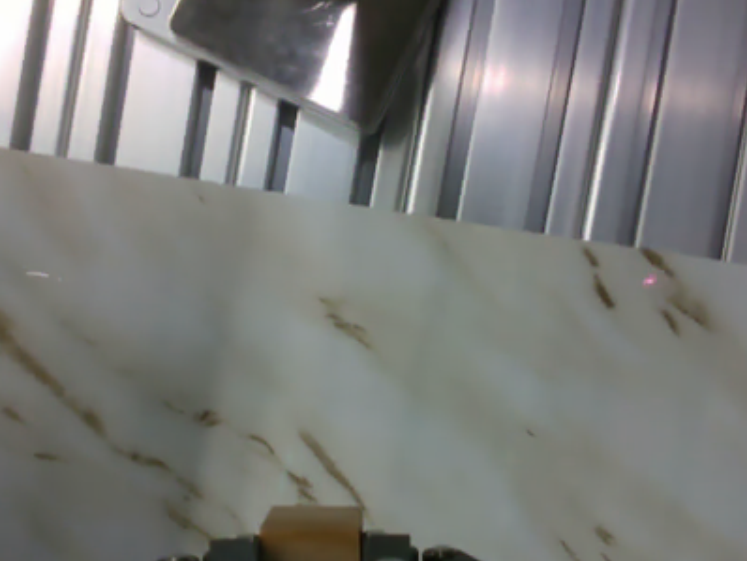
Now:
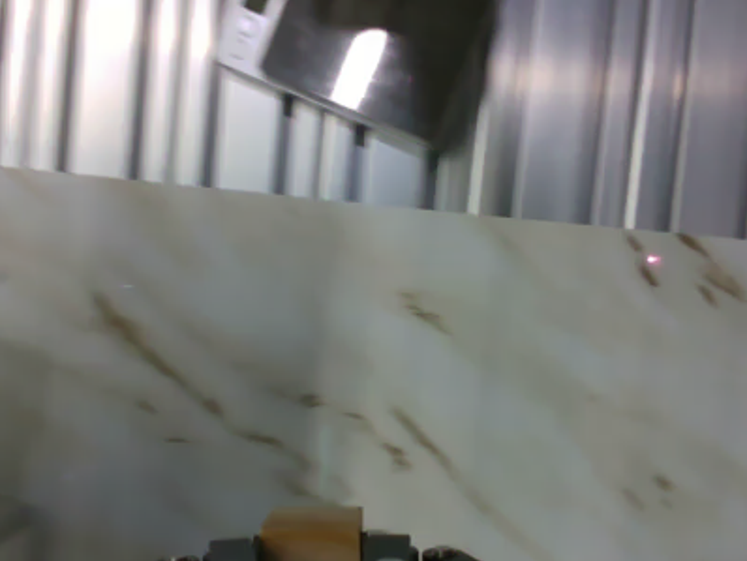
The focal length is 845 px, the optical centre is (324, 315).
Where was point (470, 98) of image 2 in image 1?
[415, 82]
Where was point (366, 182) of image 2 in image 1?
[289, 170]
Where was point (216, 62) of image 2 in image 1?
[124, 20]
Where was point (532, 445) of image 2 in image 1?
[461, 487]
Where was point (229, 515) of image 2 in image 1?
[103, 548]
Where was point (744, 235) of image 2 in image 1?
[718, 256]
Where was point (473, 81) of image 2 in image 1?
[420, 63]
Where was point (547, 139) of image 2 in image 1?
[497, 137]
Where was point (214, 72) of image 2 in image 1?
[122, 31]
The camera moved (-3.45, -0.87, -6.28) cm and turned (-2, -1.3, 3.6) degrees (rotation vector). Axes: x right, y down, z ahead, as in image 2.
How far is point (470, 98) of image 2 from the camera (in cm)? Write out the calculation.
Match in image 1: (415, 82)
Lens distortion: small
Corrected for the turn = (415, 82) rotated by (2, 1.3, -3.6) degrees = (420, 43)
Parallax in y = 43 - 98 = -55 px
Pixels from centre = 43 - 315 = -272 px
Depth = (focal length × move down - pixels from centre × move ahead) / parallax = (845 × (-0.87) - (-272) × (-6.28)) / (-55) = (-735.15 - 1708.16) / (-55) = -2443.31 / (-55) = 44.4 cm
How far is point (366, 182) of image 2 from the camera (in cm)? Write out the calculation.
Match in image 1: (289, 170)
Lens distortion: small
Corrected for the turn = (289, 170) rotated by (2, 1.3, -3.6) degrees = (298, 141)
Parallax in x = 298 - 366 = -68 px
Pixels from centre = 298 - 324 = -26 px
Depth = (focal length × move right - pixels from centre × move ahead) / parallax = (845 × (-3.45) - (-26) × (-6.28)) / (-68) = (-2915.25 - 163.28) / (-68) = -3078.53 / (-68) = 45.3 cm
